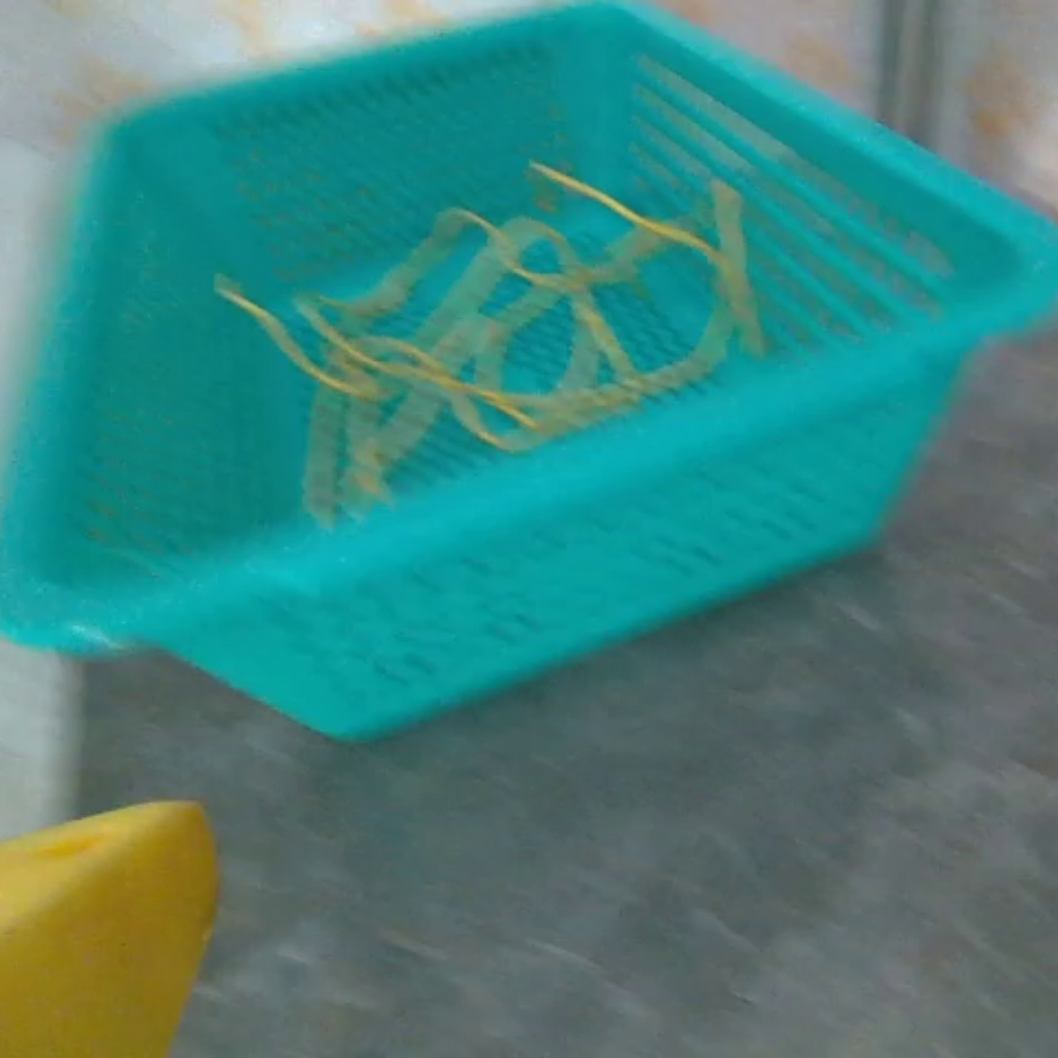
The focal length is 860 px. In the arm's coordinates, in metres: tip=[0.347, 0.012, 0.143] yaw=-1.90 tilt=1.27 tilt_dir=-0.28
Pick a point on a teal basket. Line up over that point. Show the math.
Teal basket: pixel (155, 523)
Spot straight below the gripper: below the image
Offset right in the image ~ -0.143 m
Offset up in the image ~ 0.124 m
Image right, in the arm's axes = (cos(yaw), sin(yaw)) = (cos(-1.90), sin(-1.90)) = (-0.323, -0.946)
Image up, in the arm's axes = (-sin(yaw), cos(yaw)) = (0.946, -0.323)
Move = offset right * image right + offset up * image up = -0.143 * (-0.323, -0.946) + 0.124 * (0.946, -0.323) = (0.163, 0.095) m
Goal = tip + move = (0.347, 0.012) + (0.163, 0.095) = (0.510, 0.107) m
Length of the move = sqrt(0.163**2 + 0.095**2) = 0.189 m
Lined up to begin with (within 0.02 m)? 0.189 >= 0.02, so no
